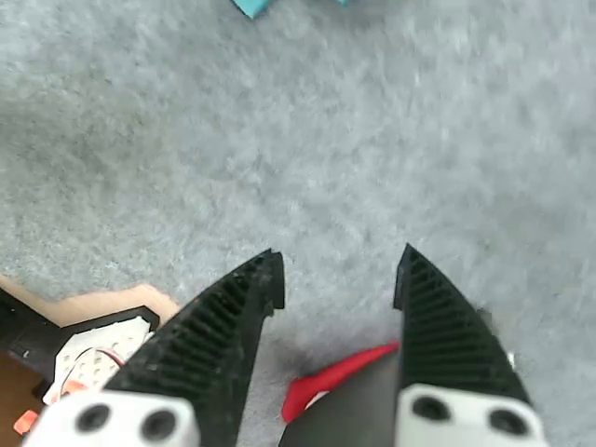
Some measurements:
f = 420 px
Q: What depth would a depth sensor at the camera report for the spot at (282, 194) in inches?
A: 10
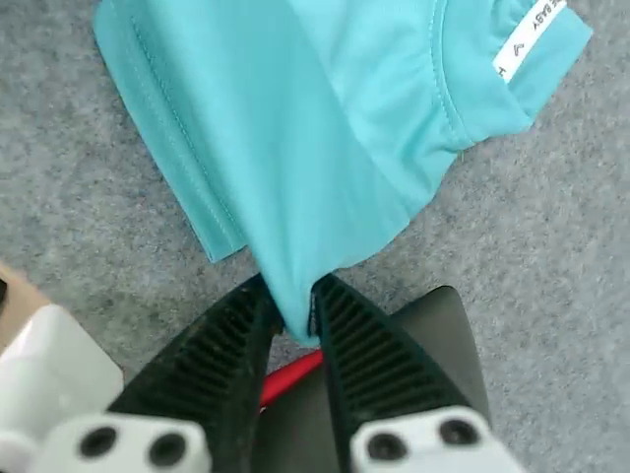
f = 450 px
Q: What depth would a depth sensor at the camera report for the spot at (585, 293) in inches?
A: 12
